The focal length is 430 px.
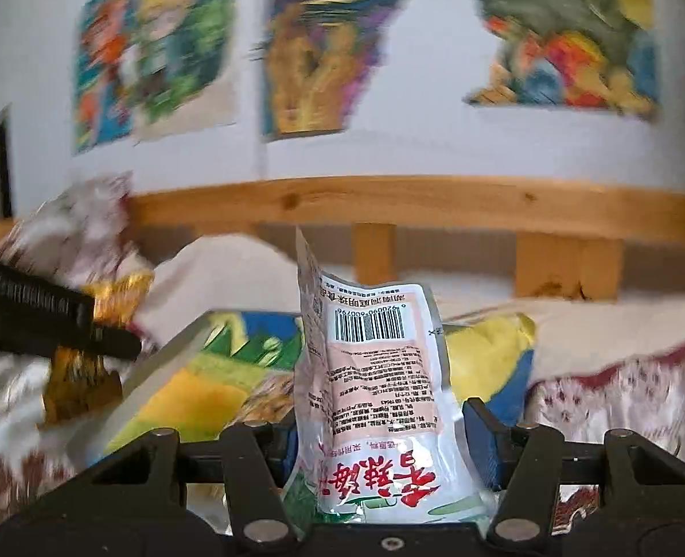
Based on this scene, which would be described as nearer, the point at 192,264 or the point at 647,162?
the point at 647,162

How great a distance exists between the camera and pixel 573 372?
297 mm

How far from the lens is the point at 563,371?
30.2 cm

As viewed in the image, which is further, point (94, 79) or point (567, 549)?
point (94, 79)

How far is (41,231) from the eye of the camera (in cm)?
46.5

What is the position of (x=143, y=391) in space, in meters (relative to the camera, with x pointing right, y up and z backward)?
(-0.205, -0.111, -0.393)

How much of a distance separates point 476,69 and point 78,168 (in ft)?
2.761

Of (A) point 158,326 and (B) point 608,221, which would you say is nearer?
(B) point 608,221

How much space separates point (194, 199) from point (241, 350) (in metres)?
0.267

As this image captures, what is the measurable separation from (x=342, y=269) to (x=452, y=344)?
20.4 centimetres

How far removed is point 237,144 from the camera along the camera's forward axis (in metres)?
0.621

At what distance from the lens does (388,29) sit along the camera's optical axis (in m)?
0.482

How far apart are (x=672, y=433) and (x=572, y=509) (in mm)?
93

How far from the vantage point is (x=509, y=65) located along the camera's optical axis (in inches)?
17.12

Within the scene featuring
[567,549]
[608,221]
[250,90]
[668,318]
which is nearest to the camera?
[567,549]

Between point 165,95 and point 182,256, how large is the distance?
1.082ft

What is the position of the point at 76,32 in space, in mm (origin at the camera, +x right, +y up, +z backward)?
(-648, 583, -745)

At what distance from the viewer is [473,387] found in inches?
13.12

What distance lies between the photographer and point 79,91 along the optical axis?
0.770 metres

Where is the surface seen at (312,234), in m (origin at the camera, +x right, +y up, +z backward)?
(-0.037, 0.055, -0.537)

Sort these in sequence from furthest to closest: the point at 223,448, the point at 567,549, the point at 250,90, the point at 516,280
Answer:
the point at 250,90 → the point at 516,280 → the point at 223,448 → the point at 567,549

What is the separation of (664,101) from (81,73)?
42.10 inches

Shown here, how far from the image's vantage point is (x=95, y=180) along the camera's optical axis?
600 millimetres
